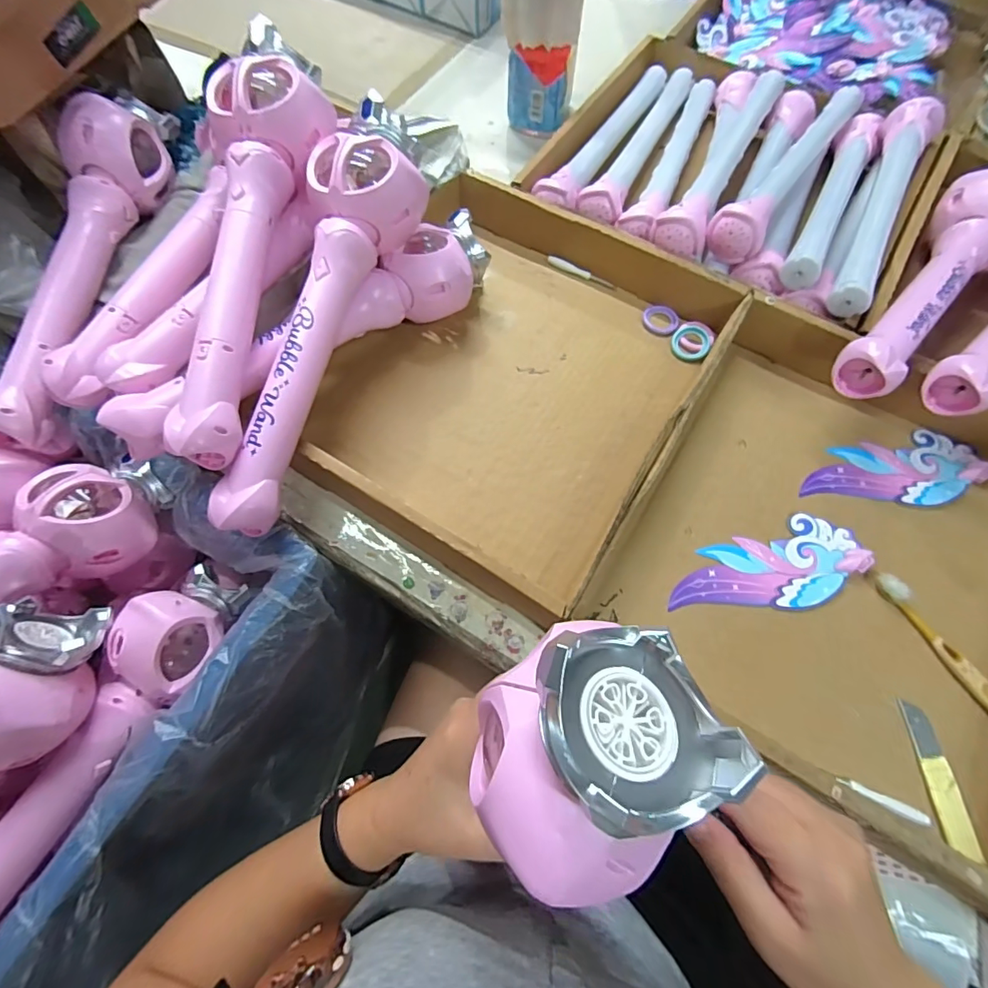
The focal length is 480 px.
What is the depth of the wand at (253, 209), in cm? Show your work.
Opposite edges: (293, 57), (213, 471)
True span ≈ 33.8 cm
Span in the image = √((293 - 213)² + (471 - 57)²) = 422 px
Distance = focal length × true span / span in the image = 480 × 33.8 / 422 = 38.4 cm
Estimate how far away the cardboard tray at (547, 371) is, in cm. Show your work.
Opposite edges: (612, 232), (415, 546)
True span ≈ 35.7 cm
Span in the image = √((612 - 415)² + (546 - 232)²) = 371 px
Distance = focal length × true span / span in the image = 480 × 35.7 / 371 = 46.2 cm
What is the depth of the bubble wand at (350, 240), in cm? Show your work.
Opposite edges: (385, 109), (260, 536)
True span ≈ 36.4 cm
Span in the image = √((385 - 260)² + (536 - 109)²) = 445 px
Distance = focal length × true span / span in the image = 480 × 36.4 / 445 = 39.3 cm
